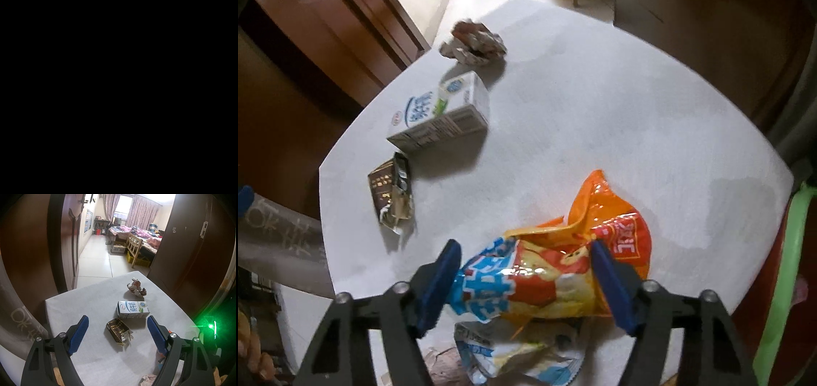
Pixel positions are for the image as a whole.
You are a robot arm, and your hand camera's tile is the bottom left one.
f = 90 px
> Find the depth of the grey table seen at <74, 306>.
about 28.6 cm
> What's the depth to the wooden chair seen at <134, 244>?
about 143.6 cm
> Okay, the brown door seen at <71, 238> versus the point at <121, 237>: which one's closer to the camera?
the brown door seen at <71, 238>
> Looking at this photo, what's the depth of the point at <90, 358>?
about 18.7 cm
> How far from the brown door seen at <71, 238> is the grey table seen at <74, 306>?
about 52.2 cm
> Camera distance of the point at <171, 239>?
about 68.0 cm
